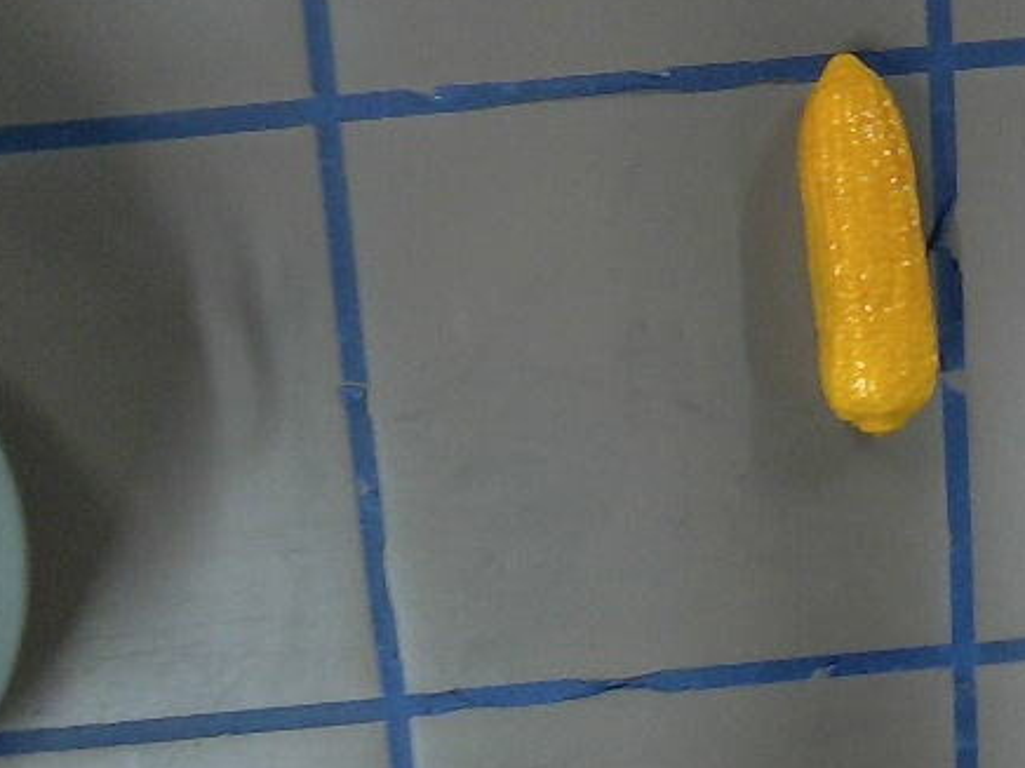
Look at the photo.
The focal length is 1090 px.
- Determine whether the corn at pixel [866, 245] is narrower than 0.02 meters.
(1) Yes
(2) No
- 2
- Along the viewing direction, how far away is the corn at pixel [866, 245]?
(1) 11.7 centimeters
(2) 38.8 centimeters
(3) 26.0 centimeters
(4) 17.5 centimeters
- 2
